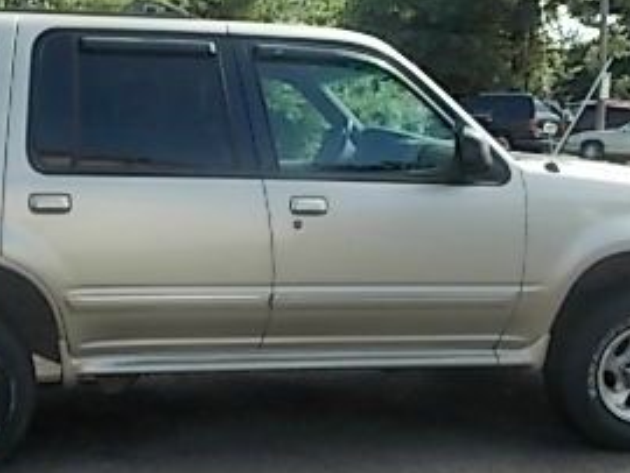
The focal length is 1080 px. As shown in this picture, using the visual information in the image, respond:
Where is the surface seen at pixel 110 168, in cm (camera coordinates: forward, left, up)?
(460, 87, 29)

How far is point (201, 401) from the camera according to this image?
5.89m

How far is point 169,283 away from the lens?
15.3 feet

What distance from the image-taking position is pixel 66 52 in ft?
15.3

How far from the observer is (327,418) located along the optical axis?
5673 millimetres

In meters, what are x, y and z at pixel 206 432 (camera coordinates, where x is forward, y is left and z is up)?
(5.36, 0.54, -0.98)

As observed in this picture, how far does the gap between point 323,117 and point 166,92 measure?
736 mm

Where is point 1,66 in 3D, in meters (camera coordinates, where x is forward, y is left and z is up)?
(4.56, 1.33, 0.72)

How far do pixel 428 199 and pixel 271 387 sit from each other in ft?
5.89

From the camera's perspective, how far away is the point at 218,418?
560 centimetres

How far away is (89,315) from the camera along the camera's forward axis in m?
4.62

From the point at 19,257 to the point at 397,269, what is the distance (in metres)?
1.68

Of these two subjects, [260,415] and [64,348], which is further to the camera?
[260,415]

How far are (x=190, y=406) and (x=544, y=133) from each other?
22.5 m

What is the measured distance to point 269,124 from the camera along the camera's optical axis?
4.88 metres

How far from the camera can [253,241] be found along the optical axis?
4749mm

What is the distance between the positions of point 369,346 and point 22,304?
1.60m

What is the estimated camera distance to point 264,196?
188 inches

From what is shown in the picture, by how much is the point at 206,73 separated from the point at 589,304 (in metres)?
2.14
